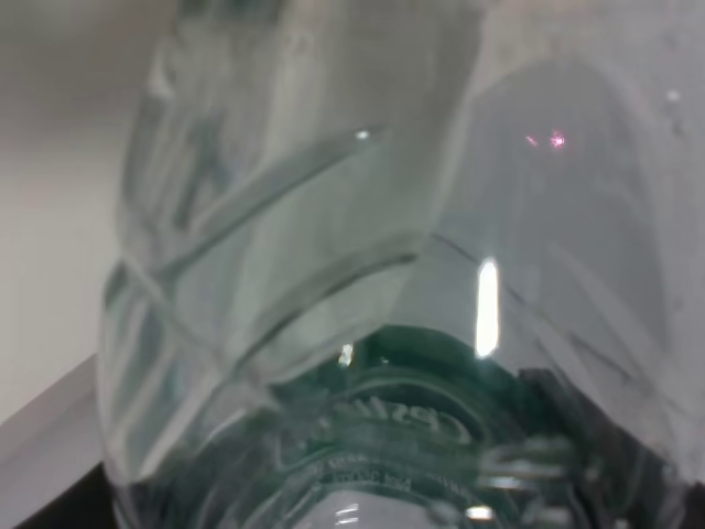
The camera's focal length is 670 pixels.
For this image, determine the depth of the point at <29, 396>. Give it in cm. 23.5
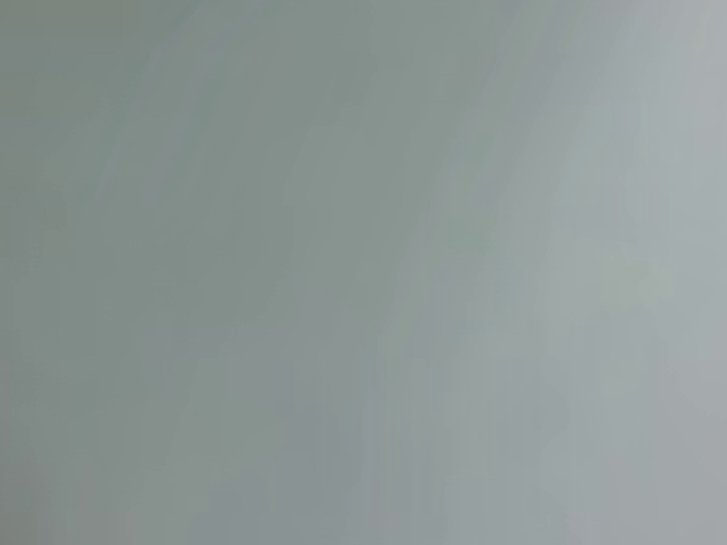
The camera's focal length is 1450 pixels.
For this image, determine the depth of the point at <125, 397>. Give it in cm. 36.8
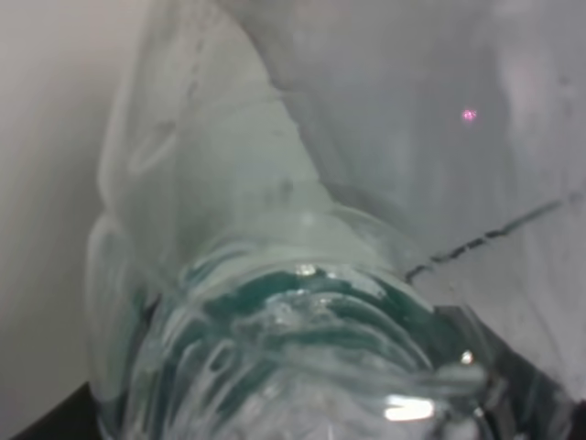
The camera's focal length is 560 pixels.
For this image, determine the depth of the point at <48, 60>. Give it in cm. 28.4
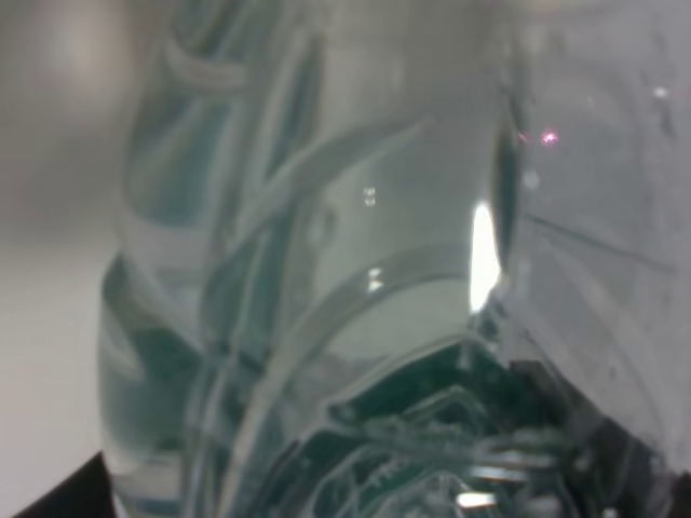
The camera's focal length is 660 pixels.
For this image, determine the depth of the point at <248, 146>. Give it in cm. 24.1
